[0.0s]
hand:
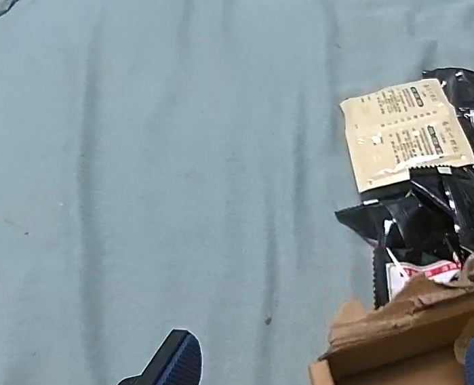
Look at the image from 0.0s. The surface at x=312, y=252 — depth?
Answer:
245 millimetres
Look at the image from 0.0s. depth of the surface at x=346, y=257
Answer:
239 millimetres
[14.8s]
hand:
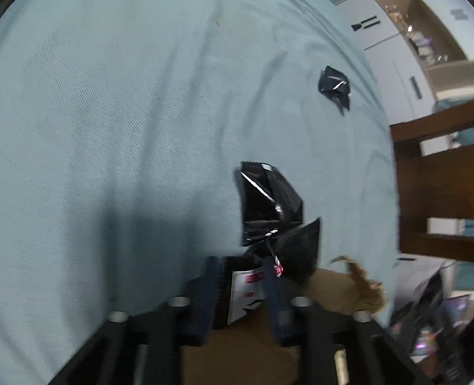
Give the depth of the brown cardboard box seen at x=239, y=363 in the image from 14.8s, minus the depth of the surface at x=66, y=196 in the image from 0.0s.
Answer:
-216 millimetres
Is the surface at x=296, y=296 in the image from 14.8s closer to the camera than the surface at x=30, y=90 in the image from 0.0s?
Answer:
yes
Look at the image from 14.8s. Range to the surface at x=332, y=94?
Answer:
245 millimetres
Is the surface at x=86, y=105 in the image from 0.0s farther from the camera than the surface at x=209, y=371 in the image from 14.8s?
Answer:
yes
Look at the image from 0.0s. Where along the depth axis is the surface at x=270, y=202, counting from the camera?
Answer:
269 millimetres
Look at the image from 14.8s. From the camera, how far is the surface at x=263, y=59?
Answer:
182 millimetres
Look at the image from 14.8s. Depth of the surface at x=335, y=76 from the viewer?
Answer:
234 millimetres
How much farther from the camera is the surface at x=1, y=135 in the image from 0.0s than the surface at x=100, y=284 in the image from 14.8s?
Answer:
263 millimetres
